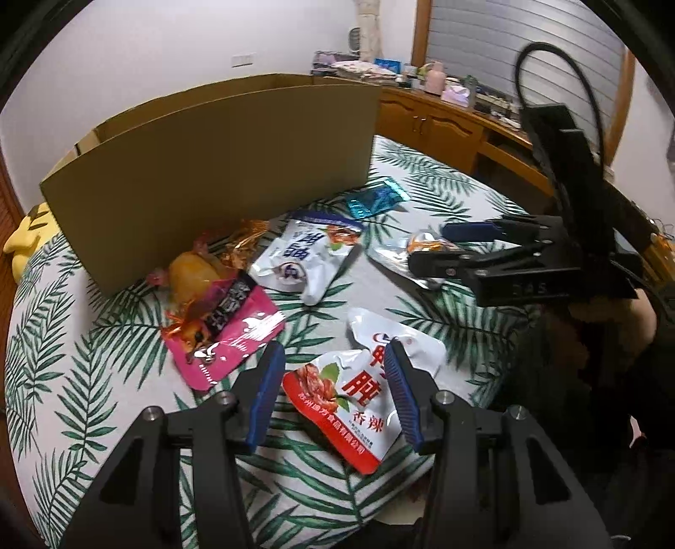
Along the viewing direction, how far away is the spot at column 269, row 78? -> 30.9 centimetres
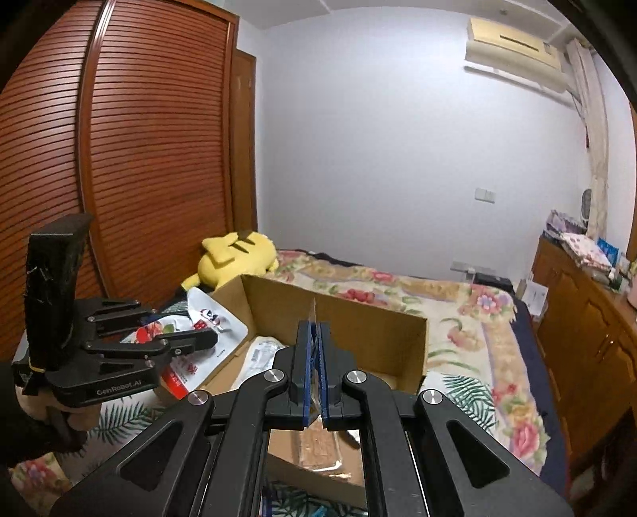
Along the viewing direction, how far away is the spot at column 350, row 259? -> 210.8 centimetres
